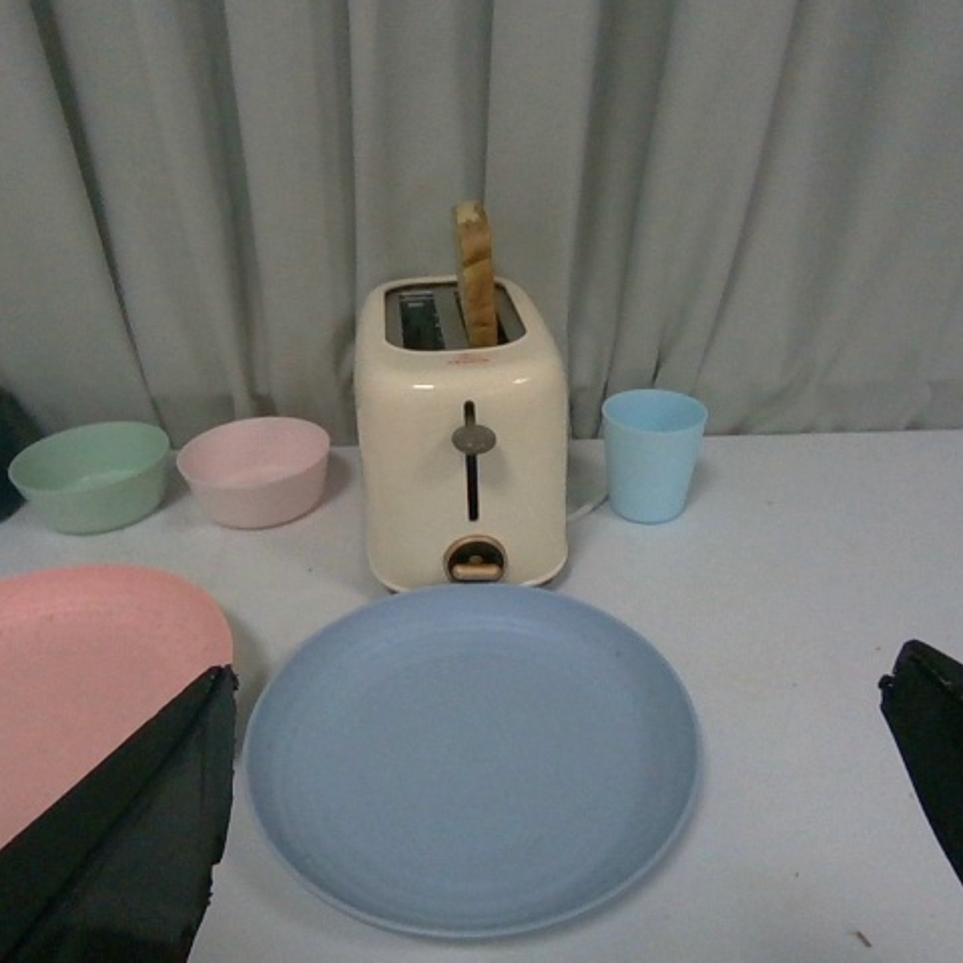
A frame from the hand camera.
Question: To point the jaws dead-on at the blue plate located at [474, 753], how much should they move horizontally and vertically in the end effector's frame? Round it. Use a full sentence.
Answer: Centering the claw on the blue plate means moving it 0 centimeters to the left and 25 centimeters down.

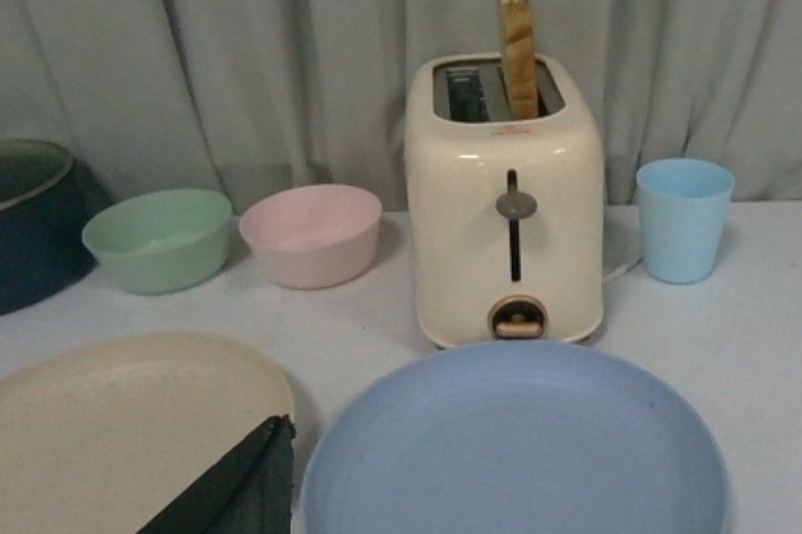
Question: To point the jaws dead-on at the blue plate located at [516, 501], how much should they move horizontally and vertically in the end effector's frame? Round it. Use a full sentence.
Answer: Centering the claw on the blue plate means moving it 0 centimeters to the left and 25 centimeters down.

